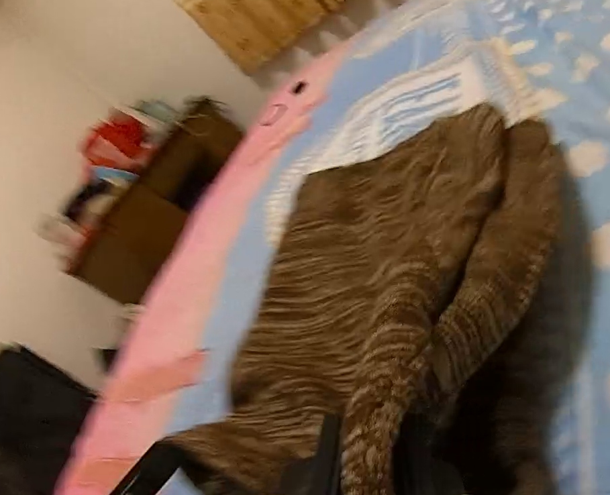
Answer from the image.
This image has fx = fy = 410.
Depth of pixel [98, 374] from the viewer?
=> About 1.82 metres.
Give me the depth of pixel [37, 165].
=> About 1.97 metres.
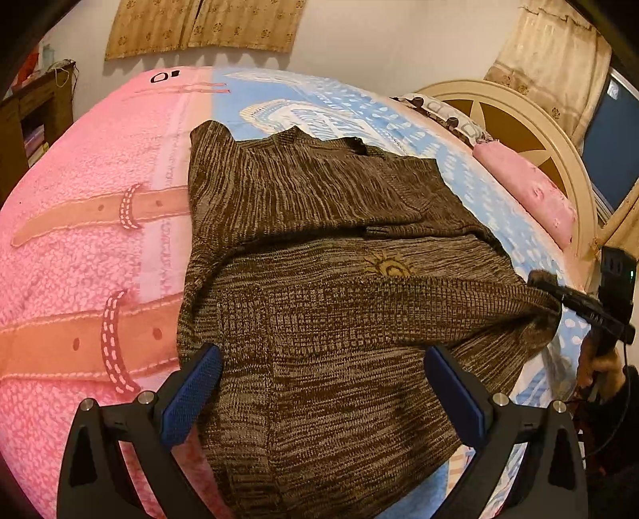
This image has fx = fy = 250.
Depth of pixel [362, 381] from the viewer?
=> About 0.13 metres.
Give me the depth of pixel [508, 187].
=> About 0.70 metres.
